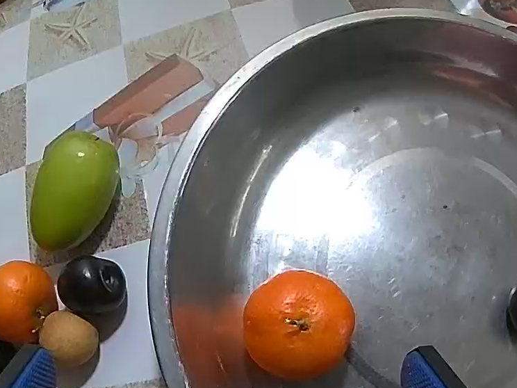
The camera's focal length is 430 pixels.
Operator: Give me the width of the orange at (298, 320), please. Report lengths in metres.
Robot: 0.039 metres
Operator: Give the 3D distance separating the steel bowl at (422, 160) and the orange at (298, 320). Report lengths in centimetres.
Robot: 10.2 centimetres
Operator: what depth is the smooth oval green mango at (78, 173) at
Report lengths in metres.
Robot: 0.172 metres
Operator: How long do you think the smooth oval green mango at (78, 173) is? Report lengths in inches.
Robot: 2.1 inches
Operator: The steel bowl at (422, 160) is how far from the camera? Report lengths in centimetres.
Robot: 18.2 centimetres
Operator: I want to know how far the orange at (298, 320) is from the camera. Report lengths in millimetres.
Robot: 137 millimetres
